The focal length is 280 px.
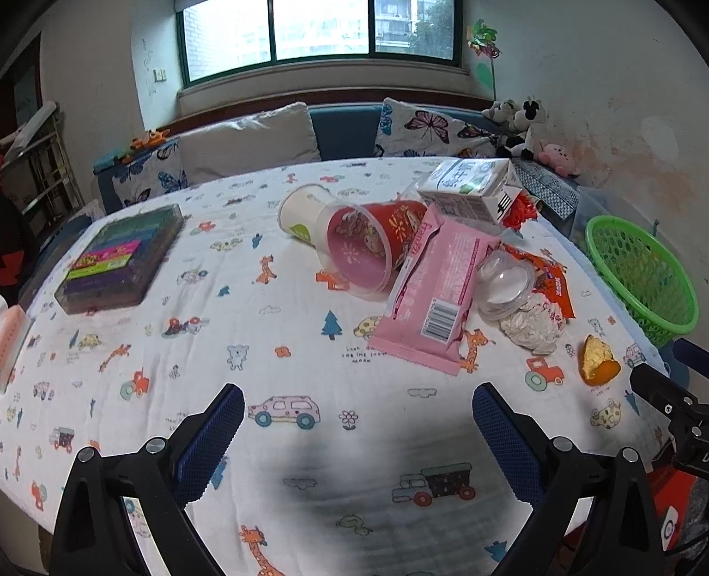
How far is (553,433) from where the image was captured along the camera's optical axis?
0.16m

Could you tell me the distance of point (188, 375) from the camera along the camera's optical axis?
21.3 centimetres

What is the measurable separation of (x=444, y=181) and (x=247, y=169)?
3.240ft

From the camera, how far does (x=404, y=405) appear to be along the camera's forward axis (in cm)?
19.4

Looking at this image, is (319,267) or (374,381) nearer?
(374,381)

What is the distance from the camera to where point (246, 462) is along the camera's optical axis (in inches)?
6.37

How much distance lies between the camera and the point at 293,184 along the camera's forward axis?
0.50m

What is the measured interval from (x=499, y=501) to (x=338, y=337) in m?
0.19

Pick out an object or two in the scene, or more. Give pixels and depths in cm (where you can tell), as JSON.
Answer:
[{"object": "red-printed clear cup", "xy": [361, 250]}, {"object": "white paper cup", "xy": [301, 211], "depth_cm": 31.3}, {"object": "small clear lidded tub", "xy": [504, 280]}]

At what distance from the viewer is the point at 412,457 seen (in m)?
0.17

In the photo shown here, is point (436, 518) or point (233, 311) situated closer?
point (436, 518)

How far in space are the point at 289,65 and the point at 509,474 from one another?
211.1cm

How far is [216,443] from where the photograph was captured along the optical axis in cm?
7.9

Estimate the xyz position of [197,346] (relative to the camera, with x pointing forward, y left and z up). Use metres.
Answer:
(0.237, 0.149, -0.054)

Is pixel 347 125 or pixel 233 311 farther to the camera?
pixel 347 125

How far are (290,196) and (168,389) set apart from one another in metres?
0.25

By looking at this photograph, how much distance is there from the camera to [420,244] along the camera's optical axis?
22.0 centimetres

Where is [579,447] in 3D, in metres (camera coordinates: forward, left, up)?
(0.147, -0.183, -0.124)
